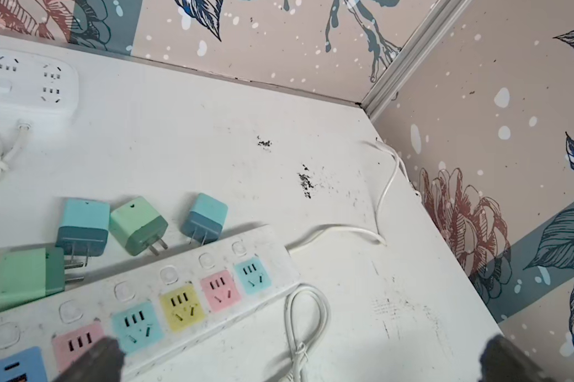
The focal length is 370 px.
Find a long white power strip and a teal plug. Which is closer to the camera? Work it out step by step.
Long white power strip: pixel (174, 300), depth ≈ 34.5 cm
Teal plug: pixel (203, 226), depth ≈ 42.0 cm
Compare the depths: 34.5 < 42.0
Closer: long white power strip
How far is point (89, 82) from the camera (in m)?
0.507
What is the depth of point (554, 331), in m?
0.606
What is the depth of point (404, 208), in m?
0.708
